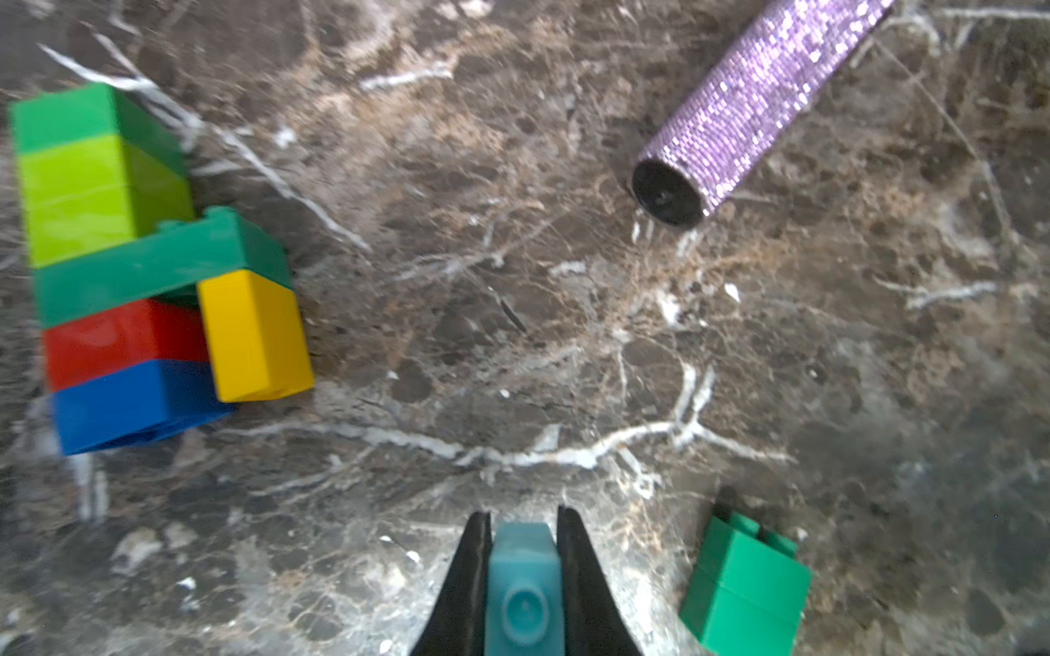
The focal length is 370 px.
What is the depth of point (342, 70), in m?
0.172
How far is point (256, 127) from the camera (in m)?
0.164
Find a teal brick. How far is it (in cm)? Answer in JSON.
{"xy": [521, 590], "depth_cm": 7.2}
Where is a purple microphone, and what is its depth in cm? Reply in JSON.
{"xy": [761, 103], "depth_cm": 14.1}
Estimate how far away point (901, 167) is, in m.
0.183
